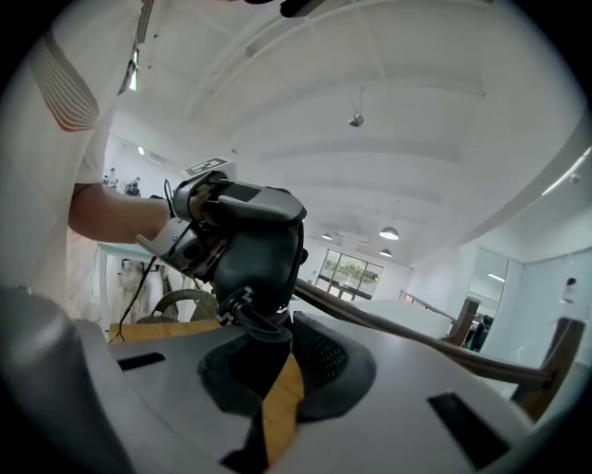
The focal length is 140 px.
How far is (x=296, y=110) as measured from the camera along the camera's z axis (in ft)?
7.361

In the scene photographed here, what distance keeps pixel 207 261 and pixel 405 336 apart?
24.43 inches

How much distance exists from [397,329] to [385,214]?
191.58 inches

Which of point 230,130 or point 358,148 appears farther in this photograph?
point 230,130

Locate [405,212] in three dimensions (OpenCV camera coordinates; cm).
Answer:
(338.0, -76.8, 377.5)

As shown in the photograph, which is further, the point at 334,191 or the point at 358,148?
the point at 334,191

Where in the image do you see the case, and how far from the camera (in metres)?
(261,251), 0.115 metres

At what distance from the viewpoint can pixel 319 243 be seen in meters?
7.068

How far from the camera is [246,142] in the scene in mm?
3555

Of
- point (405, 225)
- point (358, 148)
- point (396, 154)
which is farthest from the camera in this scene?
point (405, 225)

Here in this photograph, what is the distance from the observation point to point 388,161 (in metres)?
2.569

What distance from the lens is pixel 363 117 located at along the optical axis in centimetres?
190.8

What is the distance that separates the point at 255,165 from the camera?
4595mm

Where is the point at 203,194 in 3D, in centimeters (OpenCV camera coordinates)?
(-9.5, -4.4, 12.9)

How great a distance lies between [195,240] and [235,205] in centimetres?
5.7

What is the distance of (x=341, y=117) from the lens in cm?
208.1

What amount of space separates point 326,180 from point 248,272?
454.6cm

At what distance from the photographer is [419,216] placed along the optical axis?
11.747 feet
